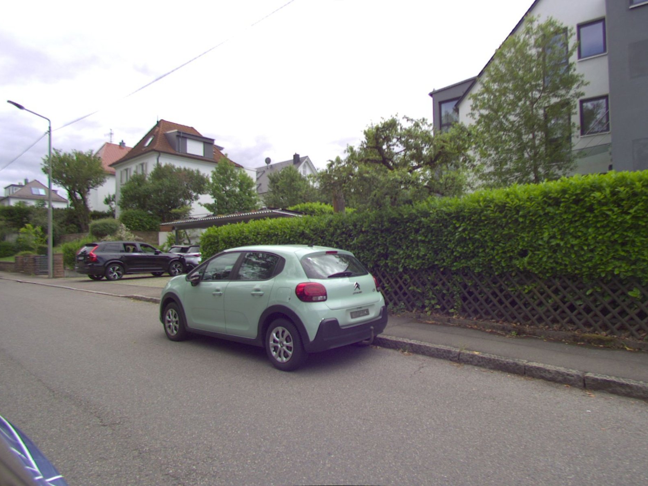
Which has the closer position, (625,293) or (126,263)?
(625,293)

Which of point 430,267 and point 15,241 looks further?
point 15,241

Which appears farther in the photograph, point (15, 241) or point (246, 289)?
point (15, 241)

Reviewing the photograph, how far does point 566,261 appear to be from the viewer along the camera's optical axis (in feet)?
18.5

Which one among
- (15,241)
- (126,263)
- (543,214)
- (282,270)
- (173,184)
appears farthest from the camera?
(15,241)

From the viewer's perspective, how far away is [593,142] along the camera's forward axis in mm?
14754

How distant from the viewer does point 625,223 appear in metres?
5.18

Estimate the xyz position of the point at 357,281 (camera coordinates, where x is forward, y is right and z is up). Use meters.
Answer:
(5.07, 0.42, -0.47)

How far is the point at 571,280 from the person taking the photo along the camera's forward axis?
5.65 meters

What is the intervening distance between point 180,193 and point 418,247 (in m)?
27.1

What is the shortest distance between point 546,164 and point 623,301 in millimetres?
8839

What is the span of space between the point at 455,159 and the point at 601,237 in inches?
158

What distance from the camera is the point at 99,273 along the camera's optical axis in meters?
18.0

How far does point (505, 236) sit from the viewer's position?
20.7 feet

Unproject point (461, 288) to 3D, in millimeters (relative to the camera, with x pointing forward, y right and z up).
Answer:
(7054, 2448, -777)

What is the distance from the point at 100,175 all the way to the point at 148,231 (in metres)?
14.7

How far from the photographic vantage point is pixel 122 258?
18610mm

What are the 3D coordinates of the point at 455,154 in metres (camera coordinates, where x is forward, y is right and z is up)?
(9.24, 3.06, 2.01)

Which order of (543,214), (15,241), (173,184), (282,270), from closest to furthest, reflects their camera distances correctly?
(282,270)
(543,214)
(173,184)
(15,241)

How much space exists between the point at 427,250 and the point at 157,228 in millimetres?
26805

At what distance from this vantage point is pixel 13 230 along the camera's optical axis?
1399 inches

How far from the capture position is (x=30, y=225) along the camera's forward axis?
37533 millimetres

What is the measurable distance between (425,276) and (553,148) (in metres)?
8.52
